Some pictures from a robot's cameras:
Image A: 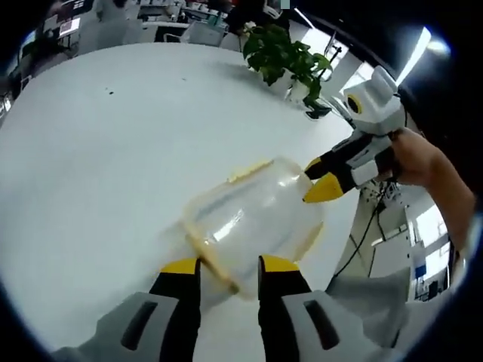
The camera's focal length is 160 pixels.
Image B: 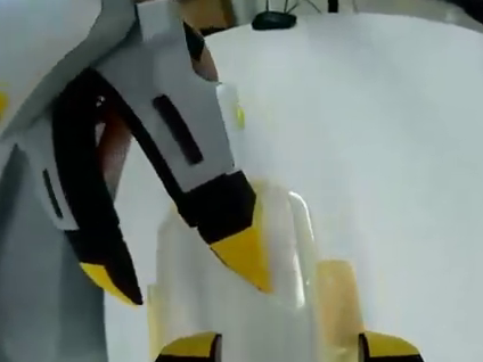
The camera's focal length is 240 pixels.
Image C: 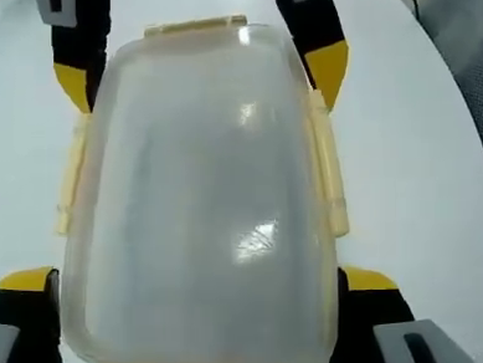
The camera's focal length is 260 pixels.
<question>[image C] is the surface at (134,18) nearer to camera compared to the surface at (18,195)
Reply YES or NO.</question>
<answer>NO</answer>
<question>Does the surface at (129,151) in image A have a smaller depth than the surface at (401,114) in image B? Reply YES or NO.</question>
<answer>YES</answer>
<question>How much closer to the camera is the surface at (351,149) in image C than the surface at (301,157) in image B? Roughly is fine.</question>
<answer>7 centimetres</answer>
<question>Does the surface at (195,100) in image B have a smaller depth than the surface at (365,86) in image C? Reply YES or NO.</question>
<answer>YES</answer>
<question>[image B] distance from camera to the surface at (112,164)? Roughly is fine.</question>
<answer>11 centimetres</answer>
